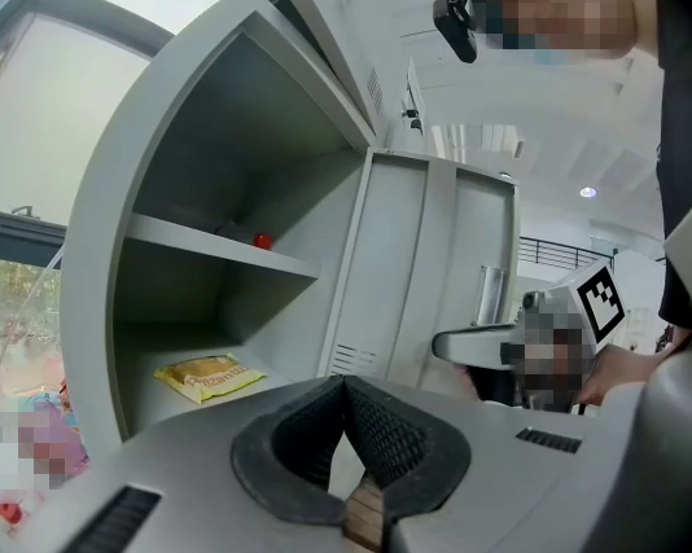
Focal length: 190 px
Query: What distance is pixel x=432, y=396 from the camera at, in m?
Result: 0.071 meters
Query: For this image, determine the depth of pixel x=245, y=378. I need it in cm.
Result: 25.9 centimeters
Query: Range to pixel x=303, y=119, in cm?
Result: 26.4 centimeters
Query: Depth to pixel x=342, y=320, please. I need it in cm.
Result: 29.0 centimeters
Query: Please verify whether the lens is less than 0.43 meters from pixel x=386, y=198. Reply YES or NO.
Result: YES
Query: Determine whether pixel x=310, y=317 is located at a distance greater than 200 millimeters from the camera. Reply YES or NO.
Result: YES
